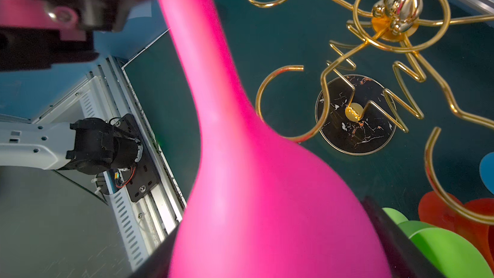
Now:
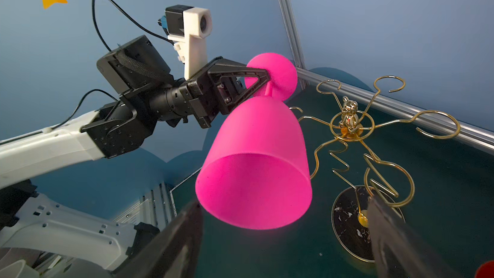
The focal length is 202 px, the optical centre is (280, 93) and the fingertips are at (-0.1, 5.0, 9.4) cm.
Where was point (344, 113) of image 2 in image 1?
out of view
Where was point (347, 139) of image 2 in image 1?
[382, 45]
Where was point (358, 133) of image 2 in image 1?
[409, 33]
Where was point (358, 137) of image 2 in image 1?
[408, 42]
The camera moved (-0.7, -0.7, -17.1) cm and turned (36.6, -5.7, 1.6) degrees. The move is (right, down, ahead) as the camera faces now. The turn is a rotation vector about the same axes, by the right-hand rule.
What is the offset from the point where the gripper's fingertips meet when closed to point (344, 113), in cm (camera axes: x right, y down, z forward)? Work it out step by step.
Match in image 1: out of view, so can't triangulate
Estimated depth: about 31.1 cm
Right of the camera = (x - centre x) * depth / focal length = (344 - 280) * 31.1 / 202 = 9.9 cm
Down from the camera = (y - centre y) * depth / focal length = (113 - 93) * 31.1 / 202 = 3.1 cm
Offset = (right, down, depth) - fingertips = (9.9, 3.1, 31.1) - (-0.1, 5.0, 9.4) = (10.0, -1.9, 21.7) cm
Between the fingers? no
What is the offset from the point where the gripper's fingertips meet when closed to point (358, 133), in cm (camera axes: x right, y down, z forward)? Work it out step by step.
Match in image 1: (409, 33)
Lens distortion: small
Without the rotation = (409, 33) rotated by (-36.6, 5.7, -1.6) degrees = (442, 163)
Shift in x = 442 - 358 = 84 px
Pixels from centre = 442 - 280 = 162 px
Depth = (focal length * move right - pixels from centre * move ahead) / shift = (202 * (-0.7) - 162 * (-17.1)) / 84 = (-141.4 - (-2770.2)) / 84 = 2628.8 / 84 = 31.3 cm
Right of the camera: about 12.2 cm
Down from the camera: about 5.9 cm
Offset = (right, down, depth) - fingertips = (12.2, 5.9, 31.3) - (-0.1, 5.0, 9.4) = (12.3, 0.9, 21.9) cm
Between the fingers? no
